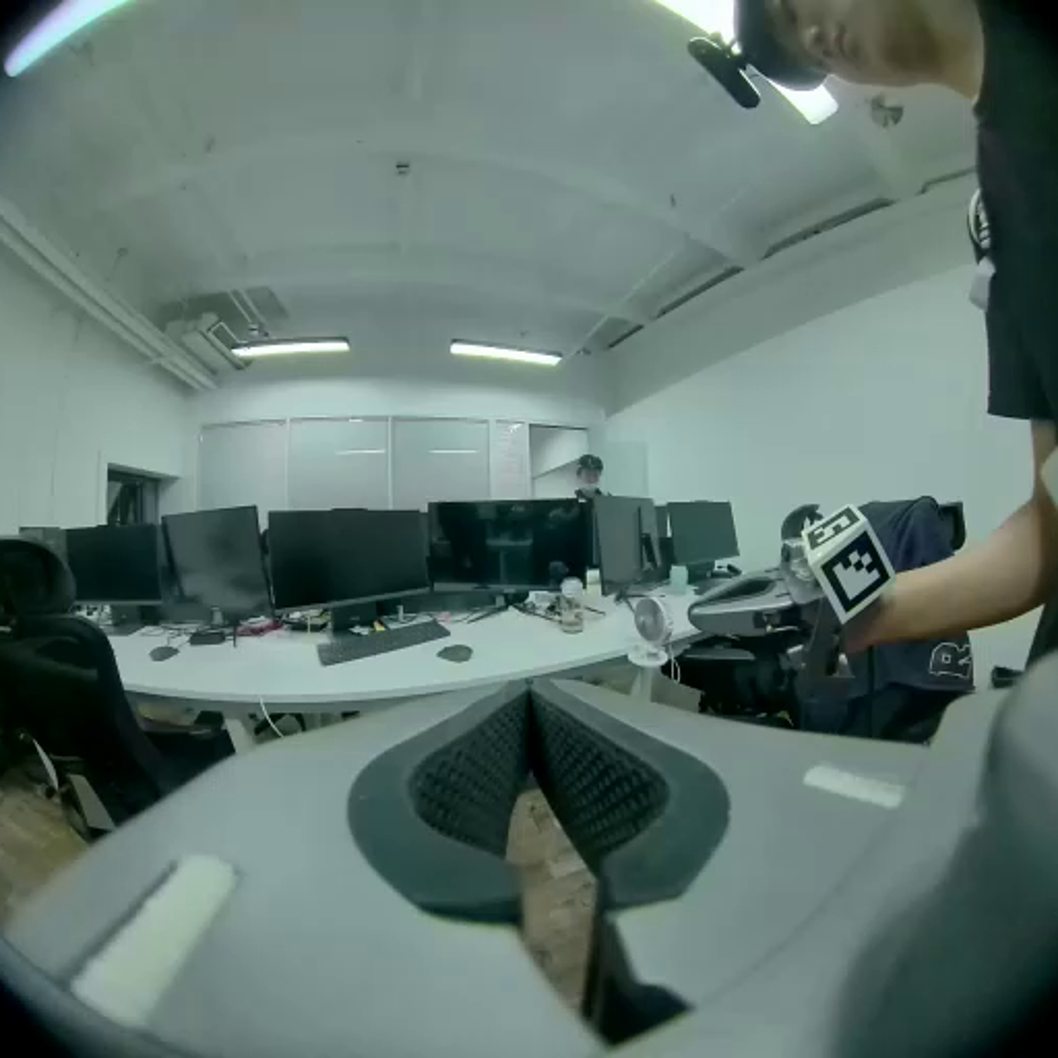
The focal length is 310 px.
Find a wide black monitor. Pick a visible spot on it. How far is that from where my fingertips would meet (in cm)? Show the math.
Where the fingertips would meet: pixel (554, 669), depth: about 11.0 cm
Wide black monitor: pixel (503, 546), depth: about 120.5 cm
Forward = object depth - fingertip depth = 120.5 - 11.0 = 109.5 cm
Right of the fingertips: about -12.5 cm
Down from the fingertips: about 2.3 cm
Total distance = sqrt(forward^2 + right^2 + down^2) = sqrt(109.5^2 + (-12.5)^2 + 2.3^2) = 110.2 cm
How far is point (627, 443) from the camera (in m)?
3.894
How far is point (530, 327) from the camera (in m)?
3.687
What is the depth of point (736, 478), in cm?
257.7
